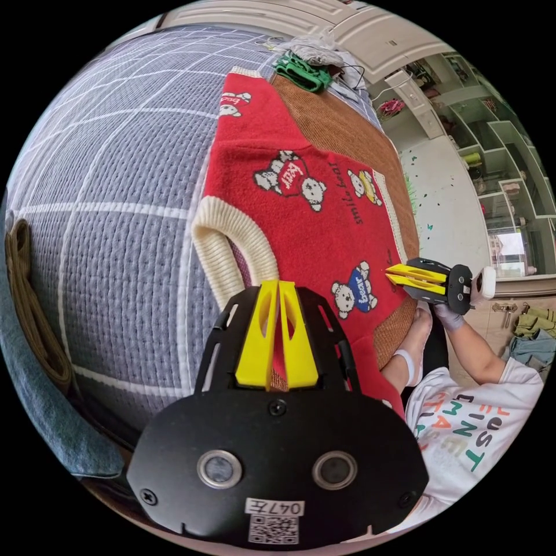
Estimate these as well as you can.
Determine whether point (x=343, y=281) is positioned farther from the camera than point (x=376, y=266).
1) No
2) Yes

1)

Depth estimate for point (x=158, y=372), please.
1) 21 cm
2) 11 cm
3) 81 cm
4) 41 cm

1)

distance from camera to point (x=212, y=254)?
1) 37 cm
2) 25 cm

2)

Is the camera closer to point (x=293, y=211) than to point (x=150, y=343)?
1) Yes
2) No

2)

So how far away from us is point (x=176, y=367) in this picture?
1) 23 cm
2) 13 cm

1)

